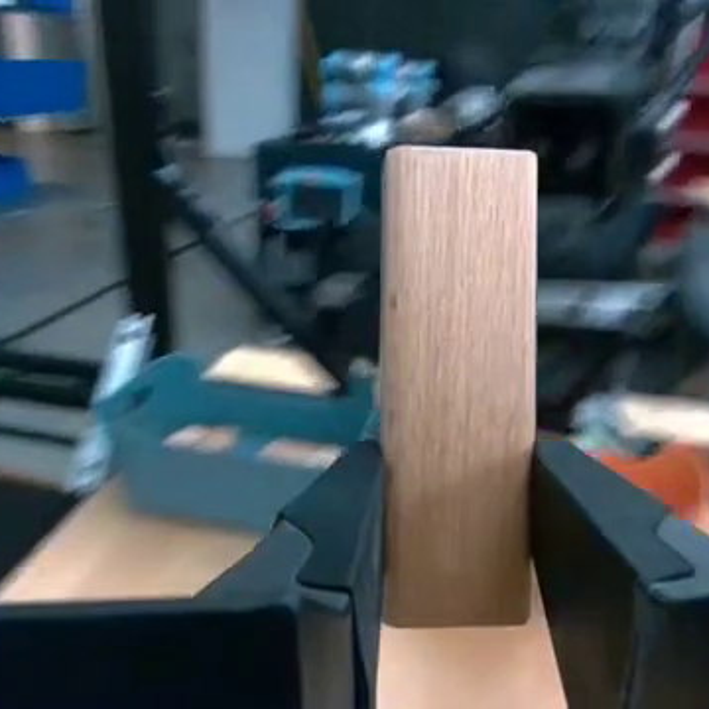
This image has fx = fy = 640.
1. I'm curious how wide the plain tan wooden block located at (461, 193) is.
That'd be about 0.9 inches.
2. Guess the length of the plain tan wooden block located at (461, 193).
Roughly 2.8 inches at its longest.
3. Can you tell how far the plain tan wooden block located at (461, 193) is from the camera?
3.9 inches.
